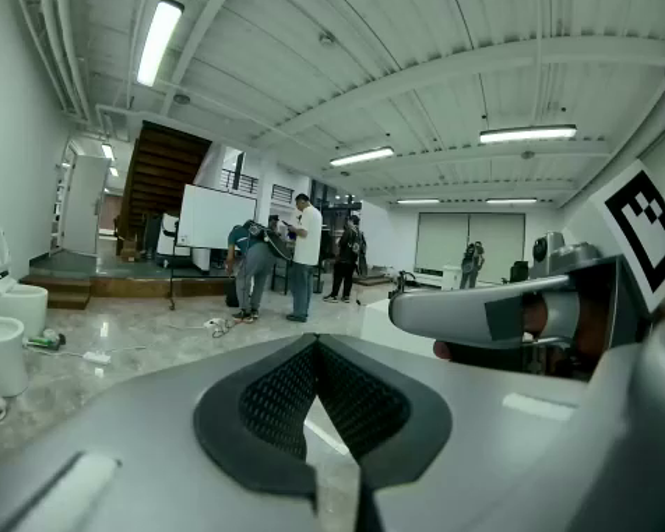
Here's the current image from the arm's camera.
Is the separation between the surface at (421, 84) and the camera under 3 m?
yep
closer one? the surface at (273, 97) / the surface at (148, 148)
the surface at (273, 97)
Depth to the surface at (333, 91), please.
1.90 m
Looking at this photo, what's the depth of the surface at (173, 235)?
3.13 m
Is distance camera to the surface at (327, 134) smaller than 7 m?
yep
